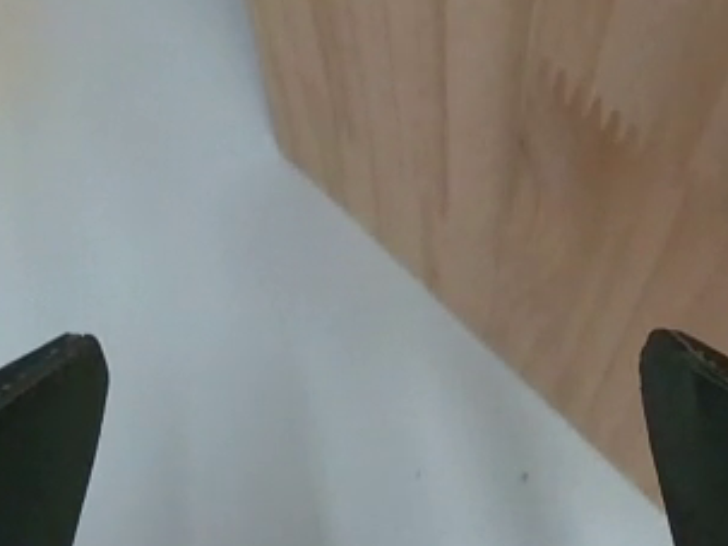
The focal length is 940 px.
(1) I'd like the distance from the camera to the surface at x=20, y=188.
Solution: Approx. 31.6 centimeters
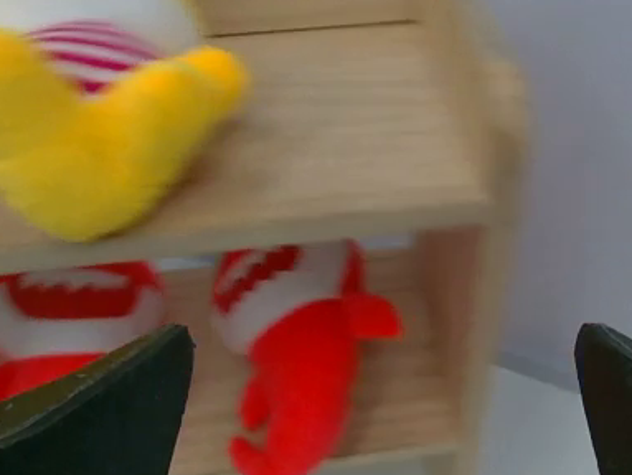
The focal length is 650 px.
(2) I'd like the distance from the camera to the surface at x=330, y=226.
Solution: Approx. 30.3 centimeters
